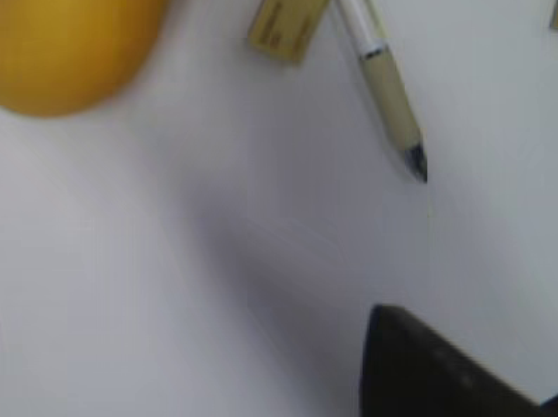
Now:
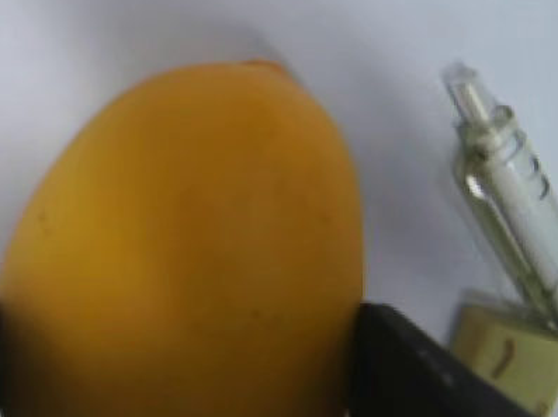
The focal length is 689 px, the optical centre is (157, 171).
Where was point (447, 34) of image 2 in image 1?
out of view
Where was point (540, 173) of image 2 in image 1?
out of view
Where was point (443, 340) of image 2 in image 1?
out of view
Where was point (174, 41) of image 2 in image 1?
out of view
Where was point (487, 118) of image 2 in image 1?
out of view
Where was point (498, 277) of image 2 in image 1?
out of view
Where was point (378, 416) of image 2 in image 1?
on the gripper
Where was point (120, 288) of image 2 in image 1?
out of view
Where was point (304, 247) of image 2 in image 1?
out of view
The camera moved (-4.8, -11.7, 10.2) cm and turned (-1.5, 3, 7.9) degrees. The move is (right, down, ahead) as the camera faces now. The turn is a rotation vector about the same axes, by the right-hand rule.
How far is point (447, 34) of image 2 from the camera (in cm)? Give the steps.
In image 1: out of view, so can't triangulate
Depth by eye ≈ 14.1 cm
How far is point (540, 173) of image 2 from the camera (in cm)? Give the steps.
In image 1: out of view, so can't triangulate
Depth by eye ≈ 14.0 cm
